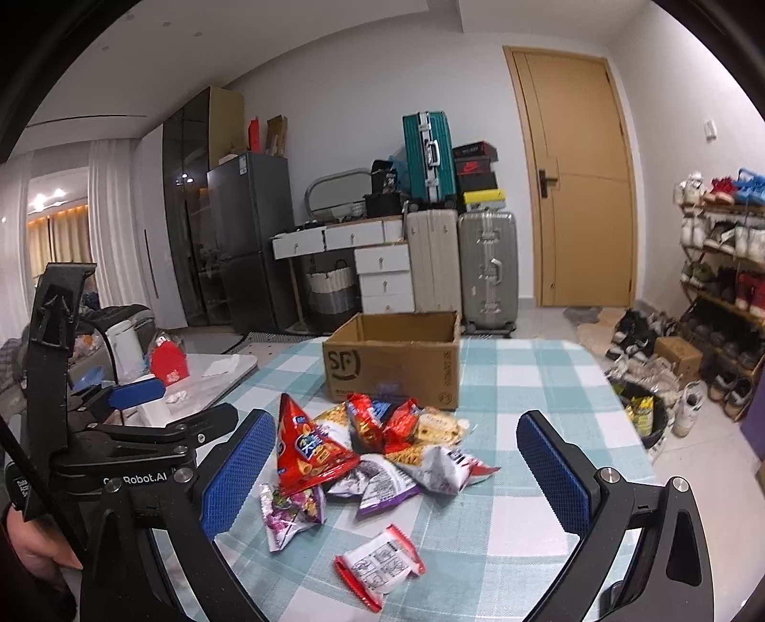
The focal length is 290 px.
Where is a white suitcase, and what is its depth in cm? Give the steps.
Pixel: (431, 229)
Edge pixels: (411, 264), (459, 261)
Span in pixels = √((459 - 411)² + (264 - 261)²) = 48 px
Real span ≈ 31.3 cm
Depth = focal length × real span / span in pixels = 290 × 31.3 / 48 = 189.1 cm
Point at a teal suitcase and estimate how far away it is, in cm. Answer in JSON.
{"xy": [426, 130], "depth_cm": 161.7}
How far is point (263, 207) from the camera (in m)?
2.087
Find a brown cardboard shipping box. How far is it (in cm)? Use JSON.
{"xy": [402, 355], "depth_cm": 41.0}
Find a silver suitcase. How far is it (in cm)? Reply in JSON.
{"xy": [487, 234], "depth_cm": 168.6}
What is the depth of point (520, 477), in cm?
28.7
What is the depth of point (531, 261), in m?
2.139
